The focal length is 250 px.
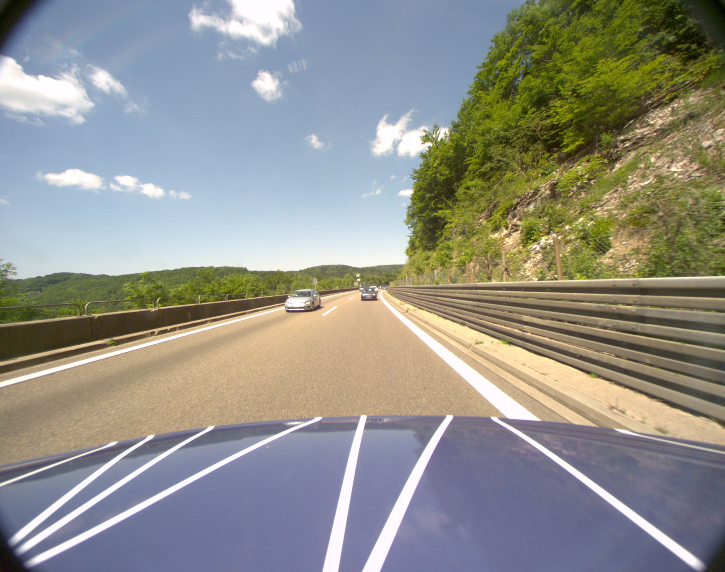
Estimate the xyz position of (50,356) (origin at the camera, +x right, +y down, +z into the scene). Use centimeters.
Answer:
(-770, 166, 626)

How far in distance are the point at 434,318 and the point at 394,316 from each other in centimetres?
269

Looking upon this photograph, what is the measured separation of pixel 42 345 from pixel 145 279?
1147 centimetres

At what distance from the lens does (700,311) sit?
7.91 ft

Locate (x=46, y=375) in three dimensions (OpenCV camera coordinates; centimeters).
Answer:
(-658, 180, 528)

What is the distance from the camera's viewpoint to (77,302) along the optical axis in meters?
18.7

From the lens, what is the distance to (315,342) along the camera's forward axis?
766 cm

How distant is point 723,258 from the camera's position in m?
3.96

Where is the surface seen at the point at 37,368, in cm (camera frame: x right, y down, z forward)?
(-710, 173, 554)

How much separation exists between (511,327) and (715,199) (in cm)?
376

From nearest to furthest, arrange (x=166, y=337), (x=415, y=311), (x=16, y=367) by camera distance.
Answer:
(x=16, y=367)
(x=166, y=337)
(x=415, y=311)

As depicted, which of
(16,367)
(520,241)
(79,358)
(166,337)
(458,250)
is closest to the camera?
(16,367)

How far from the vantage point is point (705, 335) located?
2.31 metres

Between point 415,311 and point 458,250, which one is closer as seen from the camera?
point 415,311

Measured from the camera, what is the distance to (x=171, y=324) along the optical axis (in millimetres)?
10282

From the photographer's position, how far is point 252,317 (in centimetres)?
1482

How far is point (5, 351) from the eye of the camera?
5522mm

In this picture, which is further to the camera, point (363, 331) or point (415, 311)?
point (415, 311)

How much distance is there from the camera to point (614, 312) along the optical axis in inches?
123

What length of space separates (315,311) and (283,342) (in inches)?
389

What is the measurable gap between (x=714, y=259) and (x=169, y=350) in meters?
11.5

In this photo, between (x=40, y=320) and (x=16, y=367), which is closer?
(x=16, y=367)

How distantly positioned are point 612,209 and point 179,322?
15995 millimetres
